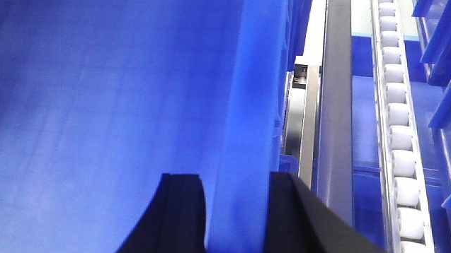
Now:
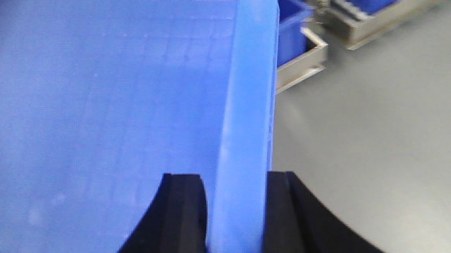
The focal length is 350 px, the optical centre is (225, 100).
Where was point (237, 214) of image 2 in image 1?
[248, 167]
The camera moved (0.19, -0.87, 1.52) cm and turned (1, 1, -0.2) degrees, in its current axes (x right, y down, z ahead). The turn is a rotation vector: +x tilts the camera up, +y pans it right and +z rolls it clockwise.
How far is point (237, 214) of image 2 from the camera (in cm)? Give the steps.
In image 1: (248, 167)
Lens distortion: small
Without the rotation = (248, 167) rotated by (-1, -1, 0.2) degrees = (242, 173)
Disparity in y = 173 − 214 = -41 px
Pixels from centre = 173 − 100 = 73 px
Depth = (focal length × move down − pixels from centre × move ahead) ÷ disparity = (350 × (-0.87) − 73 × 1.52) ÷ (-41) = (-304.5 − 110.96) ÷ (-41) = -415.46 ÷ (-41) = 10.1 cm
